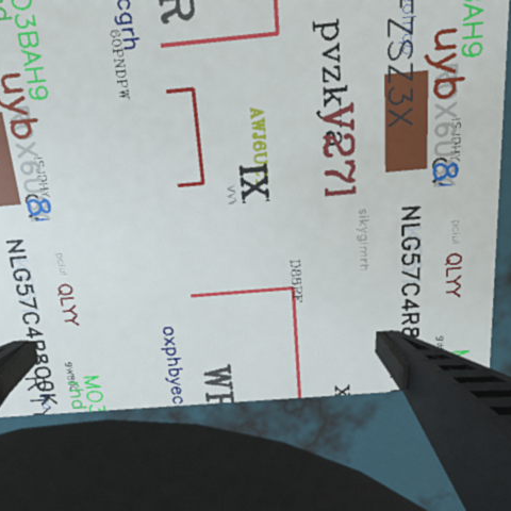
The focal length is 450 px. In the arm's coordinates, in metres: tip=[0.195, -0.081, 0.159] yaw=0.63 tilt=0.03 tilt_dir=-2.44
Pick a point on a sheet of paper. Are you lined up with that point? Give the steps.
Sheet of paper: at (195, 191)
Where the gripper would land: (222, 262)
Gap right in the image ≈ -0.012 m
Gap up in the image ≈ 0.035 m
Image right, in the arm's axes = (cos(yaw), sin(yaw)) = (cos(0.63), sin(0.63)) = (0.808, 0.589)
Image up, in the arm's axes = (-sin(yaw), cos(yaw)) = (-0.589, 0.808)
Move = gap right * image right + gap up * image up = -0.012 * (0.808, 0.589) + 0.035 * (-0.589, 0.808) = (-0.030, 0.021) m
New position = tip + move = (0.195, -0.081) + (-0.030, 0.021) = (0.165, -0.060) m
Length of the move = sqrt((-0.030)^2 + 0.021^2) = 0.037 m
Lined up (within 0.02 m)? 0.037 >= 0.02, so no
